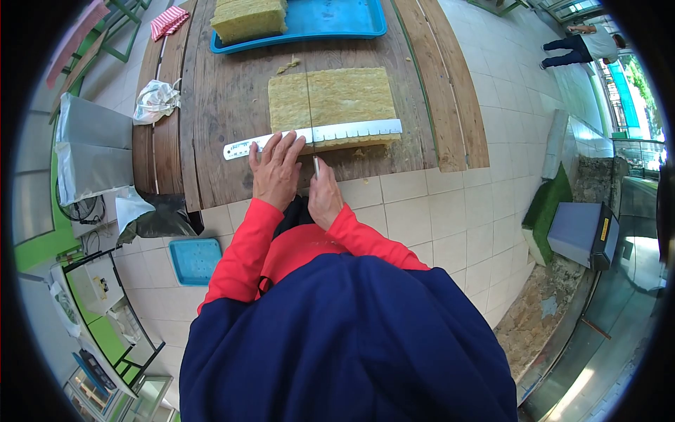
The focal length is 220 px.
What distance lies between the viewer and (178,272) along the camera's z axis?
3.533ft

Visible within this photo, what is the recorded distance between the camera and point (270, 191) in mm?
326

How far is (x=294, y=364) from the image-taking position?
16.2 cm

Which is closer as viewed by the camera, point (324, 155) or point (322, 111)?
point (322, 111)

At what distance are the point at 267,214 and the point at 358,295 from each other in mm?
184

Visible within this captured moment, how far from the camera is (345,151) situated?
43.5 centimetres

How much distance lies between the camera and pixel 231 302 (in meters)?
0.26

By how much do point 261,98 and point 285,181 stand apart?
221 millimetres

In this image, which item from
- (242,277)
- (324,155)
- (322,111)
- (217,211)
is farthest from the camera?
(217,211)

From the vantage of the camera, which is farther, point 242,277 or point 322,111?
point 322,111

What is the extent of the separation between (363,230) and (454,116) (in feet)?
2.40

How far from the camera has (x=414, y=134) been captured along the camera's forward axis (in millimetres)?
449

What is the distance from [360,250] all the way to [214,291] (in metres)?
0.25

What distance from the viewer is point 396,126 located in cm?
36.8

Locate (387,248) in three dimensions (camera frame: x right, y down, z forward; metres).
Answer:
(0.074, 0.058, 0.359)

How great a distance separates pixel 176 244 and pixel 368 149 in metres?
1.30

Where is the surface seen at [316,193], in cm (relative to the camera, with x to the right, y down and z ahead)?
(-4.7, -3.5, 36.7)

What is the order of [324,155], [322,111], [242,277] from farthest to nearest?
[324,155] → [322,111] → [242,277]

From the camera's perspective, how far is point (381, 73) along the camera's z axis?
0.35 metres

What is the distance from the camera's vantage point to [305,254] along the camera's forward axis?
39.7 cm

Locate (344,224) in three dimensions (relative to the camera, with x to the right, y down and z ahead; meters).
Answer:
(0.002, 0.018, 0.367)

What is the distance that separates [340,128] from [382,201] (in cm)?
90.8
